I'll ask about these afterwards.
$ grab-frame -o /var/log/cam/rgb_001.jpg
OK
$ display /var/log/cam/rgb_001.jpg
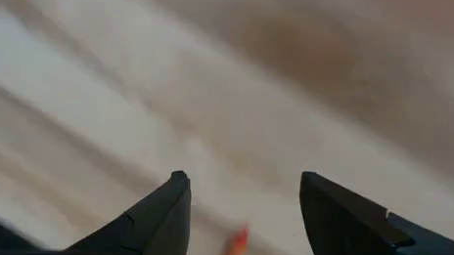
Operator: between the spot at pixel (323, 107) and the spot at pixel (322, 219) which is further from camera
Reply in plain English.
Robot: Of the spot at pixel (323, 107) and the spot at pixel (322, 219), the more remote from the camera is the spot at pixel (323, 107).
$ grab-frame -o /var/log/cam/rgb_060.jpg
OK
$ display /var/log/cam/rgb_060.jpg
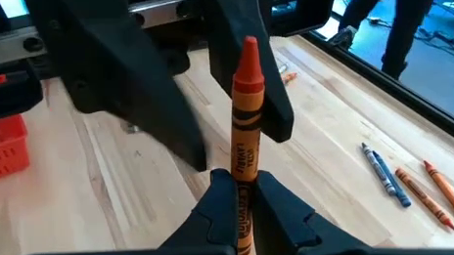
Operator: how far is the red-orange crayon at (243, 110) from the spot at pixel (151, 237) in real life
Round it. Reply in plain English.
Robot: The spot at pixel (151, 237) and the red-orange crayon at (243, 110) are 28 cm apart.
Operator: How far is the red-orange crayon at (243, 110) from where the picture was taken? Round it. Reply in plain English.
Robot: The photo places the red-orange crayon at (243, 110) at a depth of 8 cm.
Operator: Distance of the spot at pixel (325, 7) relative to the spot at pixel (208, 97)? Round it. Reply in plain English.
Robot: The actual distance between the spot at pixel (208, 97) and the spot at pixel (325, 7) is close to 37 cm.
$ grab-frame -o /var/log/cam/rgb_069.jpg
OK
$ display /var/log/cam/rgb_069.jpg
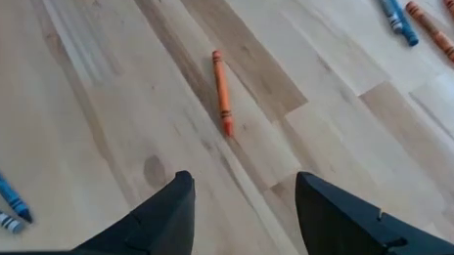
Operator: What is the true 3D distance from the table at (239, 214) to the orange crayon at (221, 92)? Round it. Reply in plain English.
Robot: In the real scene, the table at (239, 214) and the orange crayon at (221, 92) are separated by 11 cm, point to point.
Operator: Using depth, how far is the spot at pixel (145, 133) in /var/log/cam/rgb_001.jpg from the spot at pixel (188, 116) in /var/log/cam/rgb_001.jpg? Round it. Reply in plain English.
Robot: From the spot at pixel (145, 133) in /var/log/cam/rgb_001.jpg to the spot at pixel (188, 116) in /var/log/cam/rgb_001.jpg it is 3 cm.
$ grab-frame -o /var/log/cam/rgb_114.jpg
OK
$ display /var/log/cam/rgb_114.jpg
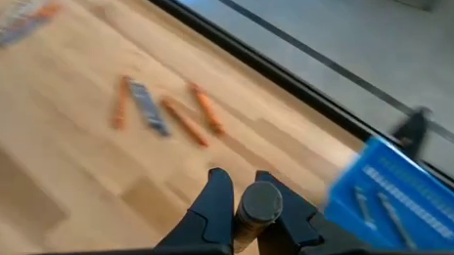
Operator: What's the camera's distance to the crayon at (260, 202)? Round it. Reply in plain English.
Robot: The estimated depth of the crayon at (260, 202) from the camera is 7 cm.
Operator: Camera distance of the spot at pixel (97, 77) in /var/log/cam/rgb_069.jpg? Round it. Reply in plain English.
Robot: The spot at pixel (97, 77) in /var/log/cam/rgb_069.jpg is at a depth of 30 cm.
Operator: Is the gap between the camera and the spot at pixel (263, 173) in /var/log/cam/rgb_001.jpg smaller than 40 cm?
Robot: yes
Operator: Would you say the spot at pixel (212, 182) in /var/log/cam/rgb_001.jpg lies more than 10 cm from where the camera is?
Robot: yes
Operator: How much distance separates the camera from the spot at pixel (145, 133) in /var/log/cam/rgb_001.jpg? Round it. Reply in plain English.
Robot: The photo places the spot at pixel (145, 133) in /var/log/cam/rgb_001.jpg at a depth of 19 cm.
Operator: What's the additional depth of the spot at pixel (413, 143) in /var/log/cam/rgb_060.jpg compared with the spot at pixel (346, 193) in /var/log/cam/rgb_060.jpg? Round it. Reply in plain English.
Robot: Subtracting the depth of the spot at pixel (346, 193) in /var/log/cam/rgb_060.jpg from that of the spot at pixel (413, 143) in /var/log/cam/rgb_060.jpg gives 8 cm.
